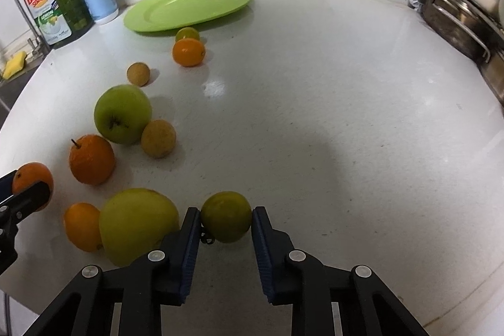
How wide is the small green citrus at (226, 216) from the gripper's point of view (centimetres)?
3
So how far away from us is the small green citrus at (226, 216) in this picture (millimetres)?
111
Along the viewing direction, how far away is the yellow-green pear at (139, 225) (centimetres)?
11
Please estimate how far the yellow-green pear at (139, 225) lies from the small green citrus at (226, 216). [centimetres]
5
